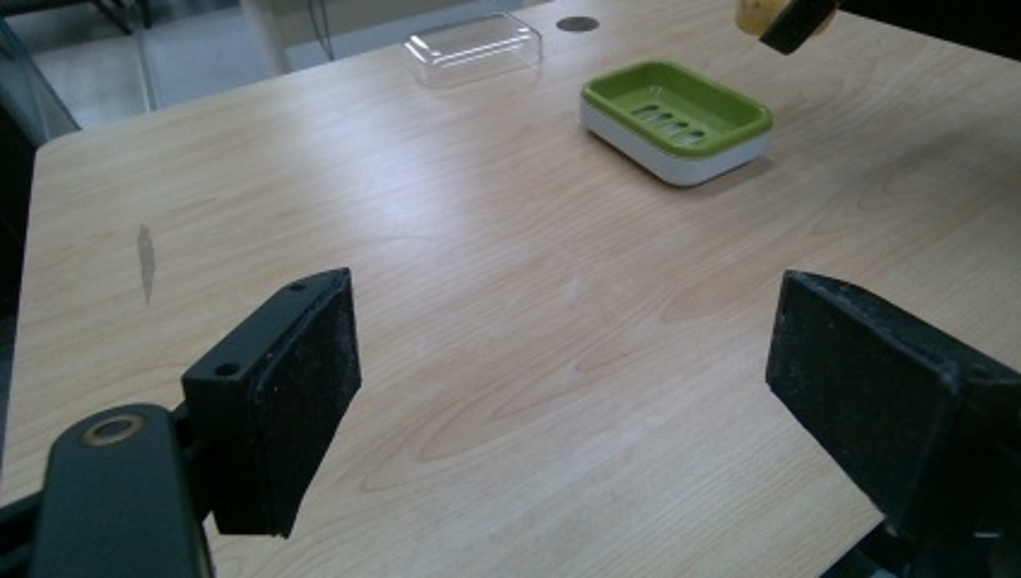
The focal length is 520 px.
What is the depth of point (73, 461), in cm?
5.7
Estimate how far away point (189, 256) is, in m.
0.356
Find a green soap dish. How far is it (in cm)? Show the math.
Location: (689, 126)
Endpoints: (590, 80), (749, 160)
Size in pixels = sqrt((749 - 590)**2 + (160 - 80)**2) = 178 px
Actual size ~ 13.9 cm
Depth = focal length * actual size / size in pixels = 520 * 13.9 / 178 = 40.6 cm
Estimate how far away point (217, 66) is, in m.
2.376
